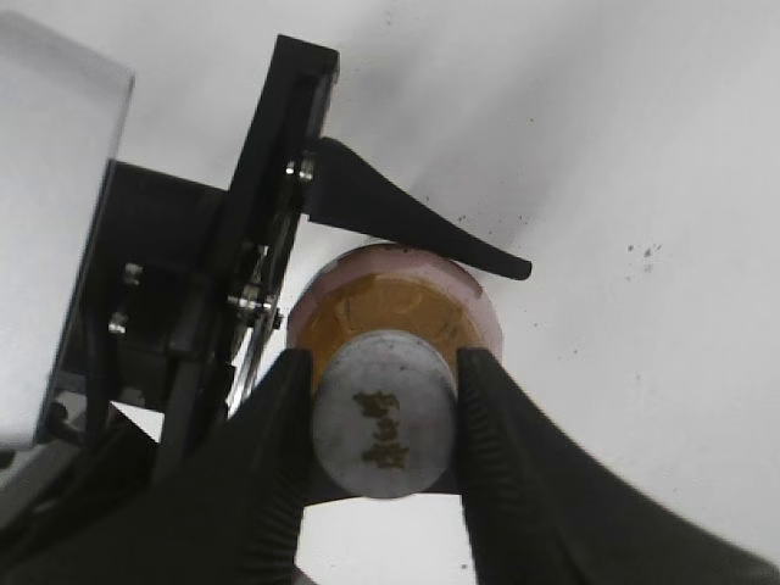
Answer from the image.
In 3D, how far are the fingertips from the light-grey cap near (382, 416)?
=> 1.1 cm
